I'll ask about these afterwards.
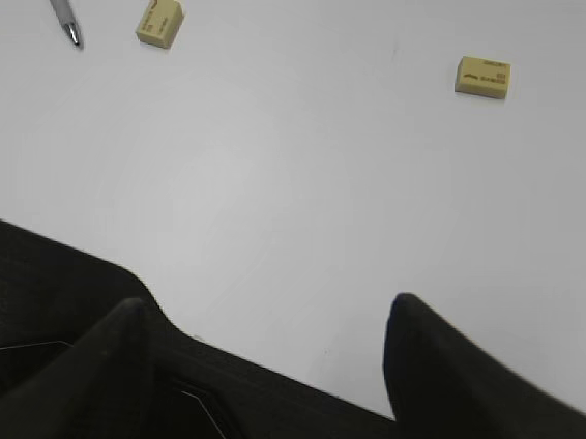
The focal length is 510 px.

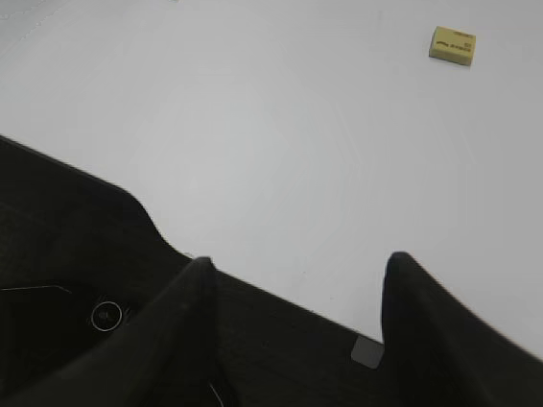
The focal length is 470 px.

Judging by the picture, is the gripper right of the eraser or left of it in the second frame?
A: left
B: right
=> A
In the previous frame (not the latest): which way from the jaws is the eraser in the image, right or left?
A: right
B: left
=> A
